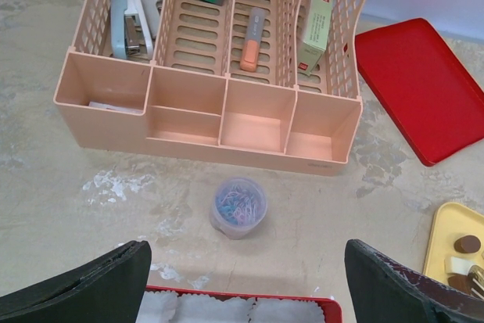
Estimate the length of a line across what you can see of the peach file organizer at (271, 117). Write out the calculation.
Actual size ≈ 33.2 cm
Opposite edges: (59, 81), (358, 87)
Size in pixels = √((358 − 59)² + (87 − 81)²) = 299 px
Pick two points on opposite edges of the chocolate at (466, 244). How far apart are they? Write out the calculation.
Actual size ≈ 3.7 cm
Opposite edges: (453, 244), (480, 244)
Size in pixels = 480 − 453 = 27 px
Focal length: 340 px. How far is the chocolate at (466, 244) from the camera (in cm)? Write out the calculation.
Distance = focal length × actual size / size in pixels = 340 × 3.7 / 27 = 46.6 cm
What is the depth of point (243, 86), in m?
0.38
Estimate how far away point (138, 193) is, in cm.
39.0
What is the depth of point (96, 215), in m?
0.37
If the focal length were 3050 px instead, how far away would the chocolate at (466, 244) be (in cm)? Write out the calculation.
Distance = focal length × actual size / size in pixels = 3050 × 3.7 / 27 = 418.0 cm
